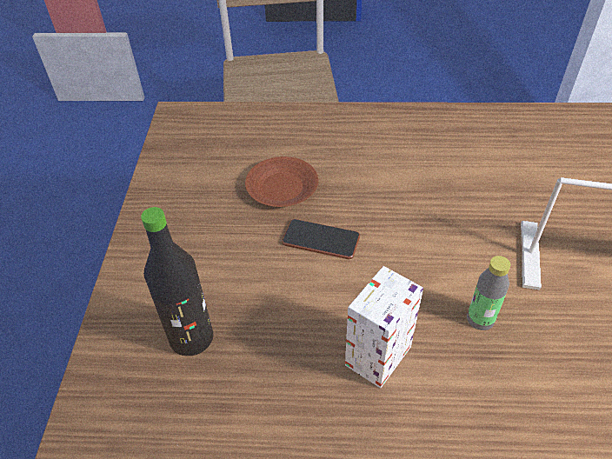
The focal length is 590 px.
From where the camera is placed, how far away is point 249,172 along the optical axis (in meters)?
1.247

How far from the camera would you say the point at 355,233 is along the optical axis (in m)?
1.140

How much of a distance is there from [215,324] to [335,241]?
282 mm

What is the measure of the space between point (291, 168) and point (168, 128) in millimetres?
337

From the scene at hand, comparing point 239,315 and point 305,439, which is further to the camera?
point 239,315

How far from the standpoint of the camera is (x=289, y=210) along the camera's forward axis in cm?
119.7

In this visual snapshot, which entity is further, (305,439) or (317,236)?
(317,236)

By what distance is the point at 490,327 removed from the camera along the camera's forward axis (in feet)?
3.260

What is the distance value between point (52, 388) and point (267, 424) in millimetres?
1356

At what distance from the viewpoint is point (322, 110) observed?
1.421 metres

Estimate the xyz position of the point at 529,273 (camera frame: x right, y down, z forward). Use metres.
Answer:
(0.405, 0.079, 1.059)

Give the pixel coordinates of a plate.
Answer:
(282, 181)

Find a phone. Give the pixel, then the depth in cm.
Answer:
(321, 238), 113.3 cm

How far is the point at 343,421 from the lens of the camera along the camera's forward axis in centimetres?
89.2

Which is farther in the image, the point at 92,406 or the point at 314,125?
the point at 314,125

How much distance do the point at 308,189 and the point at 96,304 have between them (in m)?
0.471

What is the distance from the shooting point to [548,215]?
101.3cm

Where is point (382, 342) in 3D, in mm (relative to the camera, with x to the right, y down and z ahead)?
(109, 161, 833)

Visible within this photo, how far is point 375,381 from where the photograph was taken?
92.3cm

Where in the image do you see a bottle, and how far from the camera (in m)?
(176, 289), 0.841 m
